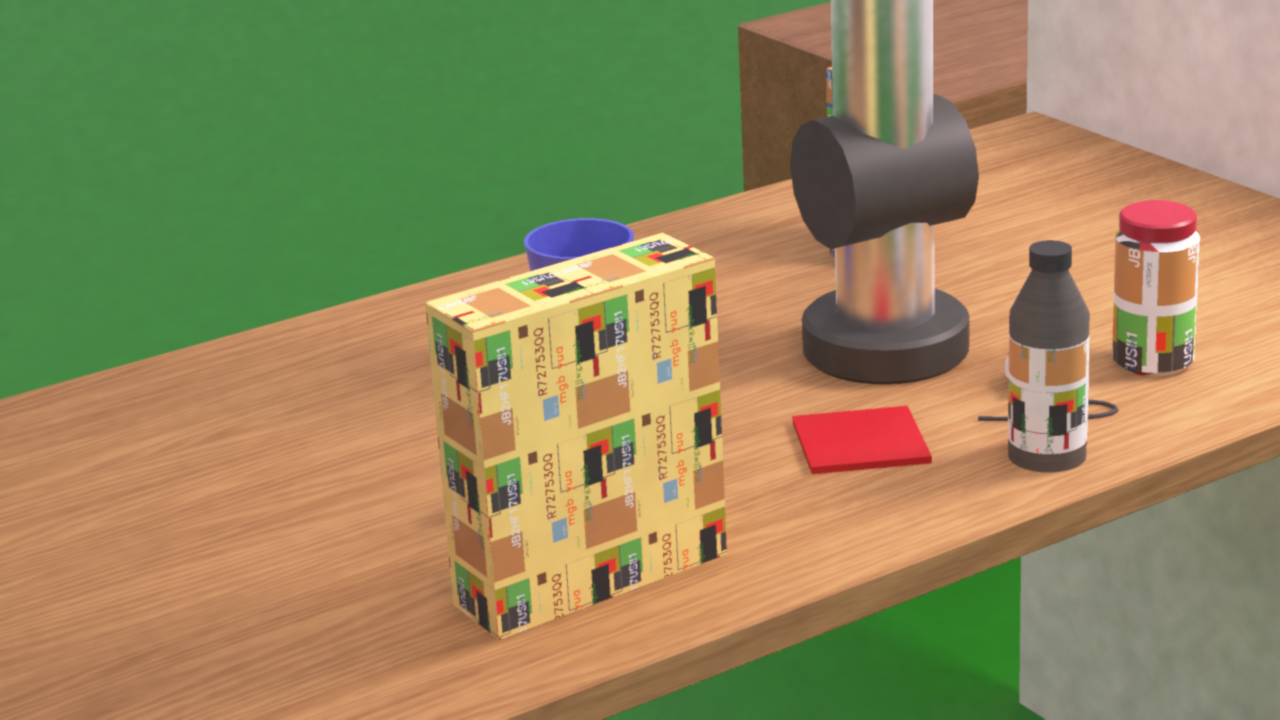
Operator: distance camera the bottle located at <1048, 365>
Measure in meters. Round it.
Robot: 1.8
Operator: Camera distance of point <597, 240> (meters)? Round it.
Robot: 2.0
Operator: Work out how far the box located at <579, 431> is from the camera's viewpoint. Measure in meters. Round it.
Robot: 1.6
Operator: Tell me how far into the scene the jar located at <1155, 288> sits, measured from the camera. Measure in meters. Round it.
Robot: 1.9
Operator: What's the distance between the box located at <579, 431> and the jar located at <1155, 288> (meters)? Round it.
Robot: 0.5
